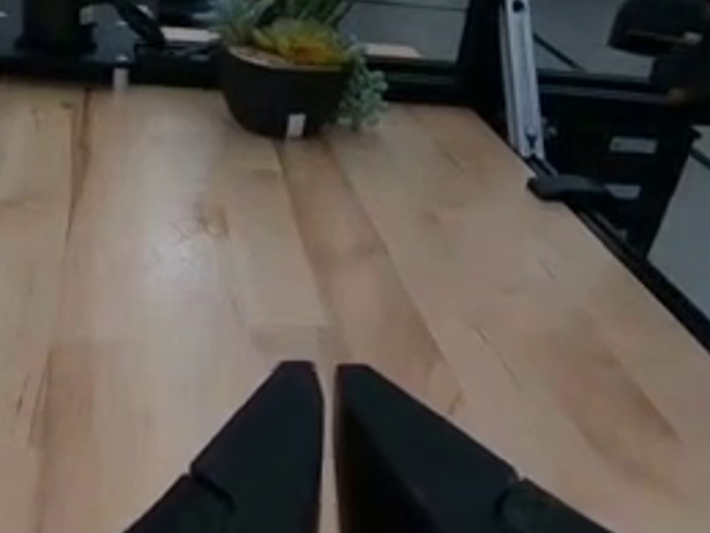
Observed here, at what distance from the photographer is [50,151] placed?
0.587 metres

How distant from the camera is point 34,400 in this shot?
14.28 inches

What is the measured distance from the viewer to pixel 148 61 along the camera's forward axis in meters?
0.732

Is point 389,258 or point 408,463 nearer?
point 408,463

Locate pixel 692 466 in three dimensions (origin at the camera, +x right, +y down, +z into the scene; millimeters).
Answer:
(148, 88, 409)

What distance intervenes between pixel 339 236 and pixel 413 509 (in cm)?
48.1

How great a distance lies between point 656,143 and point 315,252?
50.1 cm

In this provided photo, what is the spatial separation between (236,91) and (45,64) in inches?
6.67

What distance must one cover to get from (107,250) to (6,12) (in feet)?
1.239

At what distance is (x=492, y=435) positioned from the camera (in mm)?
402

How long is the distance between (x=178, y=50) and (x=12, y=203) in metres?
0.290

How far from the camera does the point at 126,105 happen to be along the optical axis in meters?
0.692

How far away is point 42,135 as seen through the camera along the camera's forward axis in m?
0.608

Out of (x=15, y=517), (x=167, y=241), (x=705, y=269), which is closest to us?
(x=15, y=517)

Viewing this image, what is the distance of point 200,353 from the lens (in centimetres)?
41.5

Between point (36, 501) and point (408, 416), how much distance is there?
0.871ft

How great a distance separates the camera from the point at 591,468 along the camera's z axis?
394mm

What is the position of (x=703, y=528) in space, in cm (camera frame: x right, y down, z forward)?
(13.9, 10.6, 37.4)

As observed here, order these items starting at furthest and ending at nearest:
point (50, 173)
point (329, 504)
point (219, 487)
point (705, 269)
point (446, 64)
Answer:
point (705, 269) > point (446, 64) > point (50, 173) > point (329, 504) > point (219, 487)

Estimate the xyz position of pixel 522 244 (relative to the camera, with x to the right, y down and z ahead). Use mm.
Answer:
(106, -14, 585)

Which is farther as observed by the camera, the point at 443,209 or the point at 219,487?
the point at 443,209

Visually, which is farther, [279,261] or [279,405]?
[279,261]

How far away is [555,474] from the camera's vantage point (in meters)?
0.387
